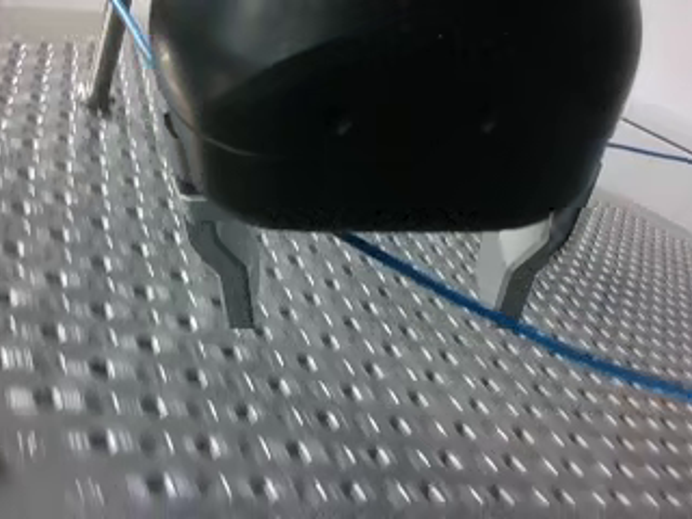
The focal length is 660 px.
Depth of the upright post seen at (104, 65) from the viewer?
33.7 centimetres

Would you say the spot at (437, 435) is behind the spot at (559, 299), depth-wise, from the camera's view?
no

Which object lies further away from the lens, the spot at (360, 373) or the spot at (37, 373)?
the spot at (360, 373)

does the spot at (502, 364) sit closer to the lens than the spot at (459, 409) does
no

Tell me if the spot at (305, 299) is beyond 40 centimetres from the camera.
no

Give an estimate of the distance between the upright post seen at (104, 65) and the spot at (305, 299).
17.1 centimetres

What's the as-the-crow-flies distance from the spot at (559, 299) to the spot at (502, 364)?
10.9 centimetres

